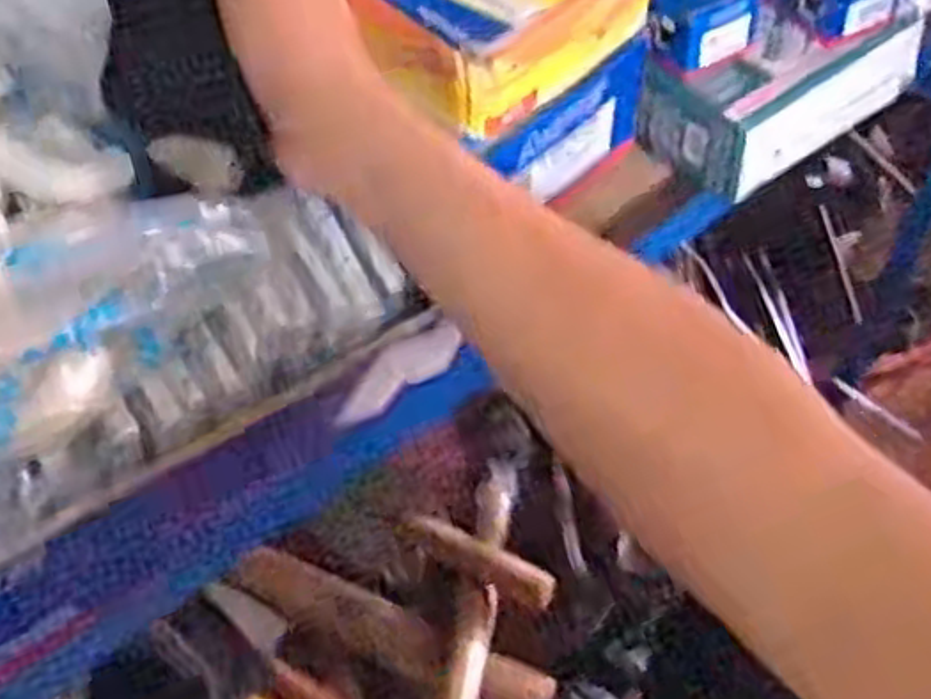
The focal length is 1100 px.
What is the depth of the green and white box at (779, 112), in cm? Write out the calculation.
Edges: (636, 133), (918, 61)
True size ≈ 17.0 cm
Size in pixels = √((918 − 636)² + (133 − 61)²) = 291 px
Distance from the camera = focal length × true size ÷ size in pixels = 1100 × 17.0 ÷ 291 = 64.3 cm
